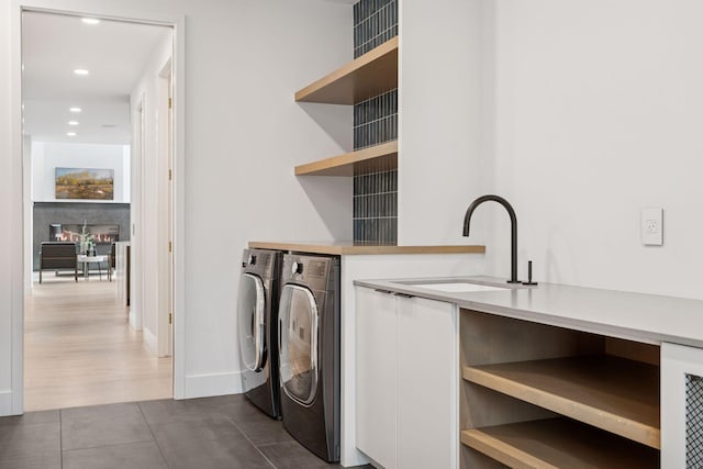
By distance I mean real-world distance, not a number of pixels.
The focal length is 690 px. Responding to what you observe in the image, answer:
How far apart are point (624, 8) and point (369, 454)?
1848 mm

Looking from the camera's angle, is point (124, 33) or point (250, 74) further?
point (124, 33)

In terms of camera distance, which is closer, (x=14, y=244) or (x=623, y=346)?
(x=623, y=346)

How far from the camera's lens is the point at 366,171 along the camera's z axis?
13.1 ft

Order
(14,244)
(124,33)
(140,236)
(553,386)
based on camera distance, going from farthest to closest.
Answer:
1. (140,236)
2. (124,33)
3. (14,244)
4. (553,386)

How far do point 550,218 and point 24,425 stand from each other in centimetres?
264

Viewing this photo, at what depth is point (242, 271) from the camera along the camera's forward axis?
3.87 meters

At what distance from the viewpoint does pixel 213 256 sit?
395 centimetres

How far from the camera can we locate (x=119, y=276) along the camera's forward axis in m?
8.88

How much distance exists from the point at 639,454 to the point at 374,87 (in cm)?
246

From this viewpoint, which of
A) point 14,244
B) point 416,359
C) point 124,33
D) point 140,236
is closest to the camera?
point 416,359

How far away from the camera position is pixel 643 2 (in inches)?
88.6

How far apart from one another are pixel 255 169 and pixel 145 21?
3.30ft

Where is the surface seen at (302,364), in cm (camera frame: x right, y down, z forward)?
(-21, 56, 299)

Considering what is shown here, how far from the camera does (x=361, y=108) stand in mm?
4227

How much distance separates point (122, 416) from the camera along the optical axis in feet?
11.5

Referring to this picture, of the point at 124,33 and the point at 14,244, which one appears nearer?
the point at 14,244

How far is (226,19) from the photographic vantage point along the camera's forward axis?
3.97 m

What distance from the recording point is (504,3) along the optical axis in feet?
9.91

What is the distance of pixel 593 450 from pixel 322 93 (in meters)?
2.59

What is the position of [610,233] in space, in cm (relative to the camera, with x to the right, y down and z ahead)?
(90, 0, 239)

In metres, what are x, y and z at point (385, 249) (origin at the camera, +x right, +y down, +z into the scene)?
(0.14, 0.06, 2.84)

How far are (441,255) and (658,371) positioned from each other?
3.64 ft
